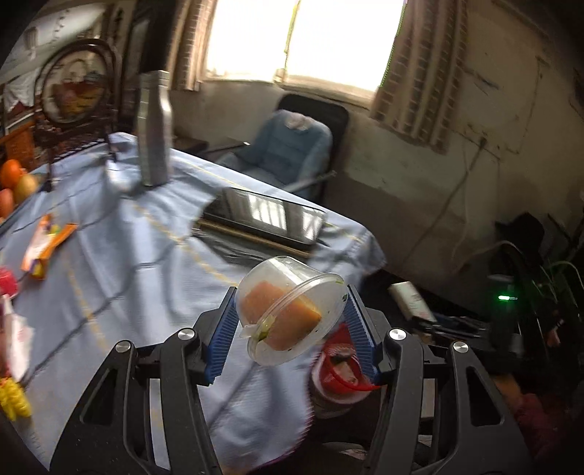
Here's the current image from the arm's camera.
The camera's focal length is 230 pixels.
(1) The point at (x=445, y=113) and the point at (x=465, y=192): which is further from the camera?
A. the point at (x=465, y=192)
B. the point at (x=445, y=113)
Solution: A
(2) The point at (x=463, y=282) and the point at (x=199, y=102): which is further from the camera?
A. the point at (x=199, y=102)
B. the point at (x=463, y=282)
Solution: A
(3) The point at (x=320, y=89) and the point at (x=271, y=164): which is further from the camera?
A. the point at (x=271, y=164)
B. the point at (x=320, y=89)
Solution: A
